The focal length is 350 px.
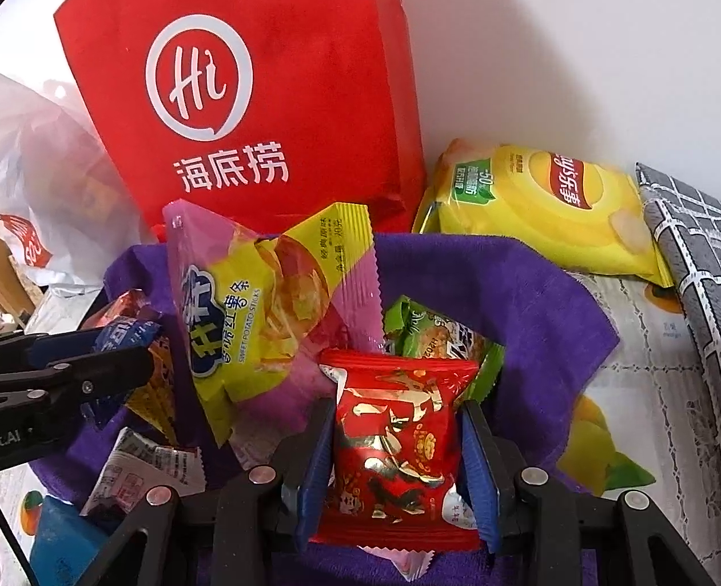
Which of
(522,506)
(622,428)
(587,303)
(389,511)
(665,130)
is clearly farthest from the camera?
(665,130)

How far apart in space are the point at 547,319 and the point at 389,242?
0.102 metres

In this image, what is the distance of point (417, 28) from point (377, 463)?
29.2 centimetres

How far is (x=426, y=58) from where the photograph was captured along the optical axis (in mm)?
234

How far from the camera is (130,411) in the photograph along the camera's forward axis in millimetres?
197

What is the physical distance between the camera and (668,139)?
0.688ft

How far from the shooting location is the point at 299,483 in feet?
0.237

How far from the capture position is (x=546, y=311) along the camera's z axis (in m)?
0.162

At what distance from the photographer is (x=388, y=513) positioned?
0.293 ft

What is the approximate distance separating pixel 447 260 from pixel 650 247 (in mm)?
148

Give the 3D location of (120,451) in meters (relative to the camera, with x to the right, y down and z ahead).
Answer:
(-0.136, 0.082, 0.147)

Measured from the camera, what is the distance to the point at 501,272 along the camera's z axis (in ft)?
0.613

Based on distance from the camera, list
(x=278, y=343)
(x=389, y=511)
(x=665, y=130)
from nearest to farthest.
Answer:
(x=389, y=511)
(x=278, y=343)
(x=665, y=130)

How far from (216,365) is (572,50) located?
31.8 centimetres

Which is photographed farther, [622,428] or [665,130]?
[665,130]

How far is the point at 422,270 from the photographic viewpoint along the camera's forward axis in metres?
0.213

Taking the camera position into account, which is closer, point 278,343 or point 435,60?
point 278,343

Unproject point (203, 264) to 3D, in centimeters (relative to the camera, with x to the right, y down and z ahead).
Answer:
(-5.3, -1.0, 11.1)

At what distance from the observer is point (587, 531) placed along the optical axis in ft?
0.175

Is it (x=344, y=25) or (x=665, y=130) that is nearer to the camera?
(x=344, y=25)

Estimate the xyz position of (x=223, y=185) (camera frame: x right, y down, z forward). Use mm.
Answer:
(-93, -73, 219)

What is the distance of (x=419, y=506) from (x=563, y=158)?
0.840 ft

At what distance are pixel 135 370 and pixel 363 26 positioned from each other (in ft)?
0.596
